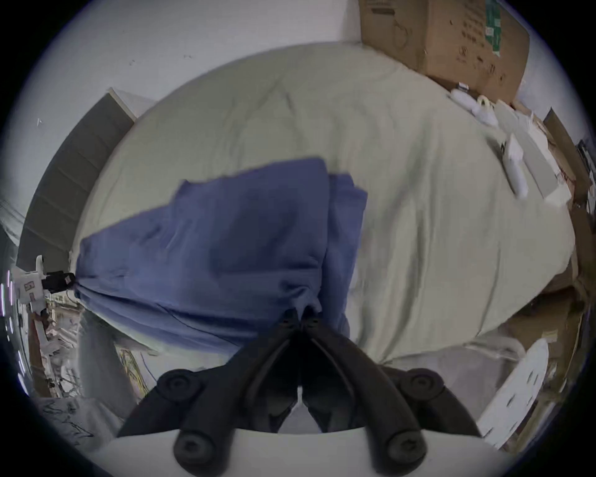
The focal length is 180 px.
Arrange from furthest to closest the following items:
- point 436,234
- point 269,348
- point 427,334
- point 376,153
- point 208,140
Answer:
point 208,140 → point 376,153 → point 436,234 → point 427,334 → point 269,348

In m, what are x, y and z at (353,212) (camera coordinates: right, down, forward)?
(0.050, -0.024, 0.153)

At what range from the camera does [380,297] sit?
12.8 centimetres

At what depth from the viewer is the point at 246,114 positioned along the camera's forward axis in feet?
0.829

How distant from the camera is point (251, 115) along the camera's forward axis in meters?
0.248

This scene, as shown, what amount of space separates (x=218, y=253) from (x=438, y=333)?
0.716 ft

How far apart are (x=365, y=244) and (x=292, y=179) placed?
9.3 centimetres

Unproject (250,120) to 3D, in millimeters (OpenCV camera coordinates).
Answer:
(-77, -193, 241)

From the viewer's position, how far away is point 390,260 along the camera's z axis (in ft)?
0.445

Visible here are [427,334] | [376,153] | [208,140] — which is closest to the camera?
[427,334]

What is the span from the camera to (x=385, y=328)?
0.120m

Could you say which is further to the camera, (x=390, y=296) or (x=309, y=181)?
(x=309, y=181)

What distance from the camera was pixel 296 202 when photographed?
16.1cm

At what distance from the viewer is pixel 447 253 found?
0.126 m

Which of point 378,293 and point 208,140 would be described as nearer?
point 378,293

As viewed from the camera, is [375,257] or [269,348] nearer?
[269,348]

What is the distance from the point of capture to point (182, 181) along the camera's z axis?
0.220 metres

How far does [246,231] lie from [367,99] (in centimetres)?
28.7

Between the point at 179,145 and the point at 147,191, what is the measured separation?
11.1cm

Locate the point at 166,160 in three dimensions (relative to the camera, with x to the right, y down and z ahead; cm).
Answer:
(-25.7, -15.4, 26.1)

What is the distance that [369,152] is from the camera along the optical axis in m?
0.179

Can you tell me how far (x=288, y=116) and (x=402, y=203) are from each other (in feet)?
0.670

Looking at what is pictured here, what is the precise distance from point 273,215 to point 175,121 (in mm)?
466
